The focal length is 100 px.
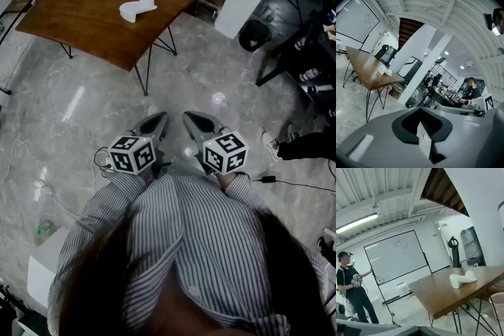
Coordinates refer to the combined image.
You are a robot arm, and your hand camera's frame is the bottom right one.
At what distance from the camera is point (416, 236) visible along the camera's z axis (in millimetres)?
2398

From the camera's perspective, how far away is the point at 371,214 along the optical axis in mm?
2509

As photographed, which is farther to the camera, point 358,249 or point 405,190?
point 358,249

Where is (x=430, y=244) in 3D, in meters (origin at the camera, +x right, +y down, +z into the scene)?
(0.417, -0.317, 4.132)

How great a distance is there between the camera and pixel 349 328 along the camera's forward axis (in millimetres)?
87

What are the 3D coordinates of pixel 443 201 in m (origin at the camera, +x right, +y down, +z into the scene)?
(0.695, -1.554, 3.053)

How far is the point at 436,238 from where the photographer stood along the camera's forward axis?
424.4 cm

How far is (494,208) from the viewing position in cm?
142.4

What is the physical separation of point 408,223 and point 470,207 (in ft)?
9.51

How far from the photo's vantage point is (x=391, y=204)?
298.1cm

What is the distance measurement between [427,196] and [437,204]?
38.52 inches

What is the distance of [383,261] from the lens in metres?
2.08

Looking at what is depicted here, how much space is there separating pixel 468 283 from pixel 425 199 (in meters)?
3.12

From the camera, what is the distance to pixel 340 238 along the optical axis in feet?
10.02

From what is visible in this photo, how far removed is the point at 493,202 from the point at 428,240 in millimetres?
2850

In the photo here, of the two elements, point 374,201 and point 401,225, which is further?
point 401,225

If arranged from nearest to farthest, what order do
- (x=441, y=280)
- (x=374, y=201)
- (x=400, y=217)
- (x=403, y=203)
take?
(x=441, y=280) → (x=374, y=201) → (x=403, y=203) → (x=400, y=217)
